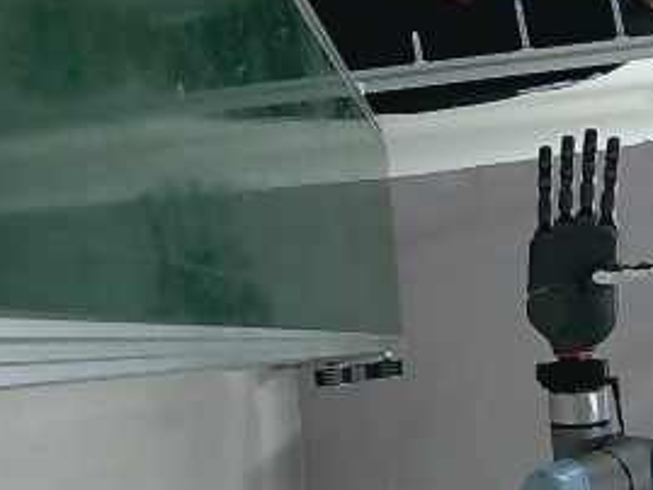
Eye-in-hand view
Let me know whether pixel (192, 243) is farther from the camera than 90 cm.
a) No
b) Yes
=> a)
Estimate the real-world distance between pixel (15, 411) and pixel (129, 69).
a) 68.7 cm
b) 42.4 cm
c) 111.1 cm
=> b)
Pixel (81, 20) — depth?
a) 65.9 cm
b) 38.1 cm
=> b)
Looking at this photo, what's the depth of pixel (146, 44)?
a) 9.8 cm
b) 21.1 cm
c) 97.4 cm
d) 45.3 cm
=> d)
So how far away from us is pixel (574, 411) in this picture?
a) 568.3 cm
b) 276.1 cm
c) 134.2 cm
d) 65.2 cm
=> c)
